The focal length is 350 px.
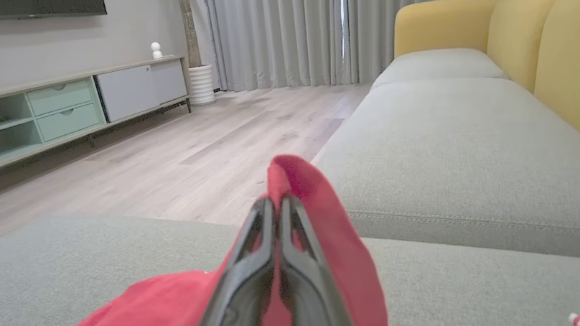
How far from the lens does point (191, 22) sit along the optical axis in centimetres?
328.3

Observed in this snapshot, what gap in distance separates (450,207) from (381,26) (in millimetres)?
3163

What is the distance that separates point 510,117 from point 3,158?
217.1 centimetres

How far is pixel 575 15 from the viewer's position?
99.3cm

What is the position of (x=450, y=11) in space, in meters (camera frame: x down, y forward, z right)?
(-0.984, 2.382, 1.044)

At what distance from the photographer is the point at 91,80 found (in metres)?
2.17

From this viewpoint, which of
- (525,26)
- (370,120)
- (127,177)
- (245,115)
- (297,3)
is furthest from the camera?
(297,3)

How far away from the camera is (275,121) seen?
8.155 ft

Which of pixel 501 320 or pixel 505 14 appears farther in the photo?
pixel 505 14

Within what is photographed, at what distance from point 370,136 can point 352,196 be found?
9.99 inches

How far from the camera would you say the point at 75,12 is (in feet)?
7.65

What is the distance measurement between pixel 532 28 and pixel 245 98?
8.315ft

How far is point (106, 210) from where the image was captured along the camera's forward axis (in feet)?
4.71

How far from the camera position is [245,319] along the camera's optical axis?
66 mm

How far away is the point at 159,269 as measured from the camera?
0.39 m

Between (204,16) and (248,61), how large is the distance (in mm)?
634

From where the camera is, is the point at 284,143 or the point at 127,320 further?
the point at 284,143

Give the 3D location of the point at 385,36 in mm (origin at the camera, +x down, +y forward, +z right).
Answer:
(-1164, 3366, 876)

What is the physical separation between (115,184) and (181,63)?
1.59 metres

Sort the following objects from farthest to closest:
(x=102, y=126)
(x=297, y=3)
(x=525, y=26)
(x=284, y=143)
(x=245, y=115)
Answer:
(x=297, y=3)
(x=245, y=115)
(x=102, y=126)
(x=284, y=143)
(x=525, y=26)

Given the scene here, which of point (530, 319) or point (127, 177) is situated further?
point (127, 177)

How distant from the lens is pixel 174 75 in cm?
287.2

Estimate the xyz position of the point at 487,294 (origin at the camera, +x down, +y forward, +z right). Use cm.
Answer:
(11.7, 31.6, 17.6)
